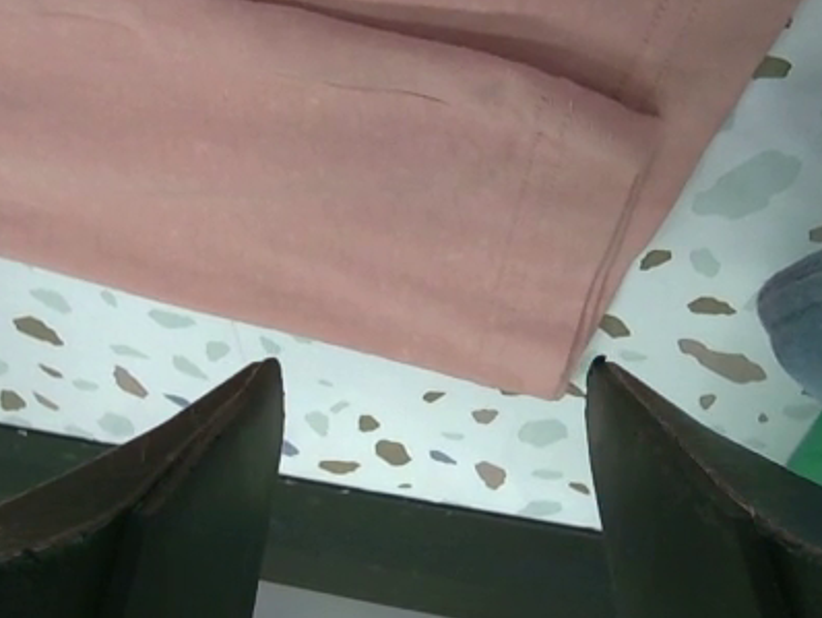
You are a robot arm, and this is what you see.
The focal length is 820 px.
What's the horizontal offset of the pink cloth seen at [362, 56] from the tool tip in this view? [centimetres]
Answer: Left 1.7 centimetres
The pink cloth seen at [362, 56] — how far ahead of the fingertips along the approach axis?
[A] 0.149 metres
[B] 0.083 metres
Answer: B
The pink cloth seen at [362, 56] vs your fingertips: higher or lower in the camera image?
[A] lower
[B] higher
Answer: B
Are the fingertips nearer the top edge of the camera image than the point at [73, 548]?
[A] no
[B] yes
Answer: B
